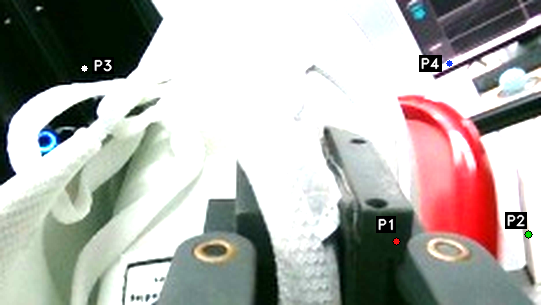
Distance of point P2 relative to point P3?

about 1.73 m

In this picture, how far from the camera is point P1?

about 0.08 m

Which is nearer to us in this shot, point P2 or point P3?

point P3

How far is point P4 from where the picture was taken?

about 1.56 m

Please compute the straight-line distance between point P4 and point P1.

about 1.60 m

